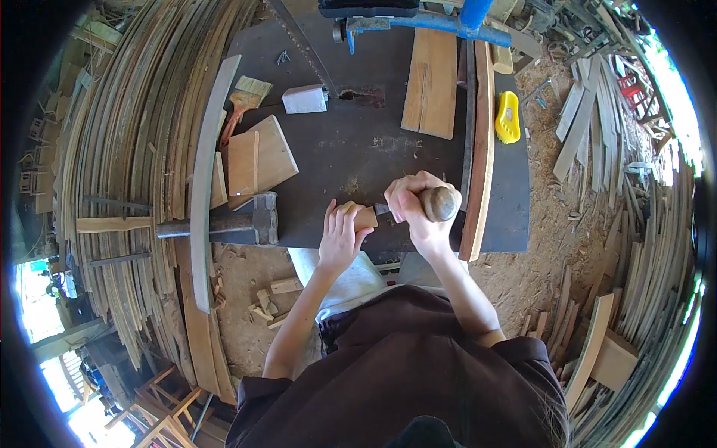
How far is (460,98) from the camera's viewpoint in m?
0.40

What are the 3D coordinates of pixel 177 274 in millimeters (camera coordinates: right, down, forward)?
(-1280, 324, 1177)

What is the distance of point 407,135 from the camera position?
43.1 cm

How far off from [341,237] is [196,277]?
1.125ft

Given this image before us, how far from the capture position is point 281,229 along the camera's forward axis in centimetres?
45.7

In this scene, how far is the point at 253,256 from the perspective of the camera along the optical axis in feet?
4.01

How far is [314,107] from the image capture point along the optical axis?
1.382 feet

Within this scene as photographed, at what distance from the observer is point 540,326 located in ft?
3.61

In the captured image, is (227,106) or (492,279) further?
(492,279)

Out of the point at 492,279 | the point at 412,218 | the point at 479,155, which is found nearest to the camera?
the point at 412,218

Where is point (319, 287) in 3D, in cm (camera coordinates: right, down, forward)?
(-8.0, 11.3, 41.9)

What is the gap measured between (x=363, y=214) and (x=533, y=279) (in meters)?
1.39

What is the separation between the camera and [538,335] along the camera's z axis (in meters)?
1.09

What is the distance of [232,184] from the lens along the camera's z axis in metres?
0.41

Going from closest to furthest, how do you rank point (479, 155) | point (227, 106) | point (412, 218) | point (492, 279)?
1. point (412, 218)
2. point (479, 155)
3. point (227, 106)
4. point (492, 279)

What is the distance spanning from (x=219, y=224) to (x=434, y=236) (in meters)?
0.42

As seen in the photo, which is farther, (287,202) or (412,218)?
(287,202)

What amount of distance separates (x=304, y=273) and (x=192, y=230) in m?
0.27

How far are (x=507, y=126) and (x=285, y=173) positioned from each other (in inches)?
18.81

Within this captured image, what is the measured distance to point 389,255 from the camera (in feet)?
2.54

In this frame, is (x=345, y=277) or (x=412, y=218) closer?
(x=412, y=218)

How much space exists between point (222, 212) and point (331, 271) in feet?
0.85

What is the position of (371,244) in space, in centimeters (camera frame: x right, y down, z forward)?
(3.3, 5.8, 78.3)
